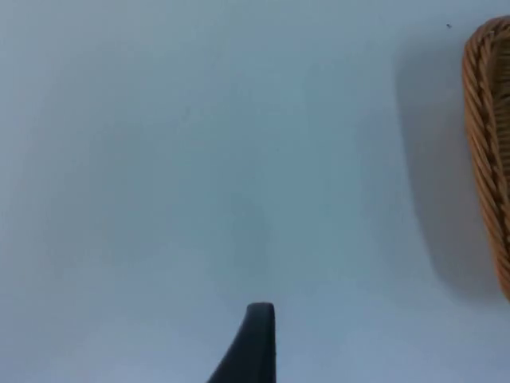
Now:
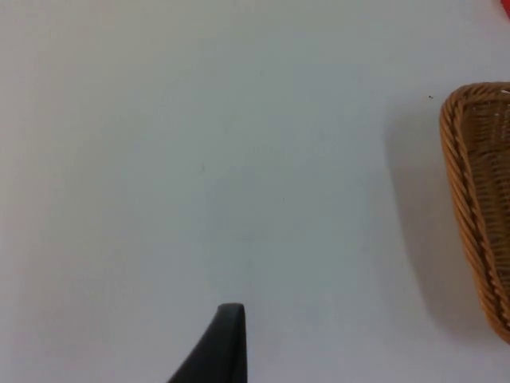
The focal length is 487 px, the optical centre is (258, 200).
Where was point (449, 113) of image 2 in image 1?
[474, 53]
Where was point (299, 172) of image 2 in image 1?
[298, 118]
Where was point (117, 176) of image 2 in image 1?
[94, 123]
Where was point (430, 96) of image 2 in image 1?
[449, 25]
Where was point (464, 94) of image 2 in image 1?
[493, 29]
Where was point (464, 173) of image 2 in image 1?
[488, 126]
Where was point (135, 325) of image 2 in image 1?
[123, 289]
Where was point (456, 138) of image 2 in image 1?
[480, 83]
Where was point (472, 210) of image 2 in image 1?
[493, 168]
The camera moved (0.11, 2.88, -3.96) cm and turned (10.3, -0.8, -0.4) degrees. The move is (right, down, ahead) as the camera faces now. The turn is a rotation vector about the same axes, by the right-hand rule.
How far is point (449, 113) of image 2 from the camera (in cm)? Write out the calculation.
Match in image 1: (474, 53)
Lens distortion: small
Without the rotation = (474, 53) rotated by (-10.3, 0.8, 0.4) degrees = (475, 145)
Disparity in y = 145 − 113 = 32 px
Pixels from centre = 145 − 200 = -55 px
Depth = (focal length × move down − pixels from centre × move ahead) / disparity = (487 × 2.88 − (-55) × (-3.96)) / 32 = (1402.56 − 217.8) / 32 = 1184.76 / 32 = 37.0 cm
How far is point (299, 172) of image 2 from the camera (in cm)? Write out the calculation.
Match in image 1: (298, 118)
Lens distortion: small
Without the rotation = (298, 118) rotated by (-10.3, 0.8, 0.4) degrees = (305, 207)
Disparity in y = 207 − 172 = 35 px
Pixels from centre = 207 − 200 = 7 px
Depth = (focal length × move down − pixels from centre × move ahead) / disparity = (487 × 2.88 − 7 × (-3.96)) / 35 = (1402.56 − (-27.72)) / 35 = 1430.28 / 35 = 40.9 cm
